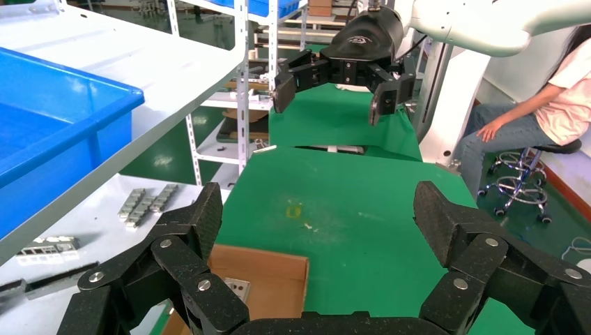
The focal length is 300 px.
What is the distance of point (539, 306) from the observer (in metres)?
0.093

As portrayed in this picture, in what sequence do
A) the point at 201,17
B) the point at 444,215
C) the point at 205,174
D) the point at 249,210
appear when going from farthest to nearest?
1. the point at 201,17
2. the point at 205,174
3. the point at 249,210
4. the point at 444,215

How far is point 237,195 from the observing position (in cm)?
71.1

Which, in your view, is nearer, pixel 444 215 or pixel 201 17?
pixel 444 215

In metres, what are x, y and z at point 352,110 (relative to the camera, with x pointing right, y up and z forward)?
(0.250, 0.267, 1.335)

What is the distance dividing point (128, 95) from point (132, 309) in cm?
29.6

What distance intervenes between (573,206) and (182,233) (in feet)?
9.587

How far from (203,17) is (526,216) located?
14.902 feet

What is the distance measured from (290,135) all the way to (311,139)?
0.092 metres

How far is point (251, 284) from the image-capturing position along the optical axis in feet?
1.672

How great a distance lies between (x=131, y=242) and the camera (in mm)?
728

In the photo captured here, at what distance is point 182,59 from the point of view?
60.6 centimetres

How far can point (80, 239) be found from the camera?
0.730 metres

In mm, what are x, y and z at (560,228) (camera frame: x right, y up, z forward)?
(1742, -377, 1979)

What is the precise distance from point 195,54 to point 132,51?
0.394ft

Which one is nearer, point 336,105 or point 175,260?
point 175,260

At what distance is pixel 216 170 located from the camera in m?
2.083

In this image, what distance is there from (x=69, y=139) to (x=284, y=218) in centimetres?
45.1

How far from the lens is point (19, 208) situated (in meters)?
0.235

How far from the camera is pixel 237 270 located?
20.75 inches

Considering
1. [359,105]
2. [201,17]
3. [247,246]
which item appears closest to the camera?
[247,246]

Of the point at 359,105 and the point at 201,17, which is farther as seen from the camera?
the point at 201,17

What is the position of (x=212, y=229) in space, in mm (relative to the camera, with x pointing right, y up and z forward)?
(-37, -26, 134)
